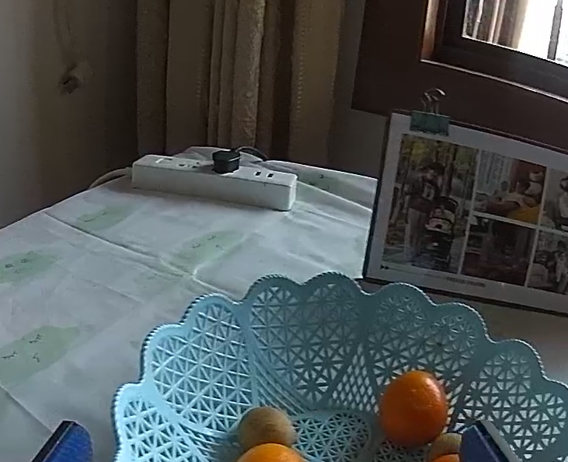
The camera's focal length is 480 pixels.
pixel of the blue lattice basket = (332, 345)
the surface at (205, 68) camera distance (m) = 0.80
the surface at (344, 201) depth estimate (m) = 0.55
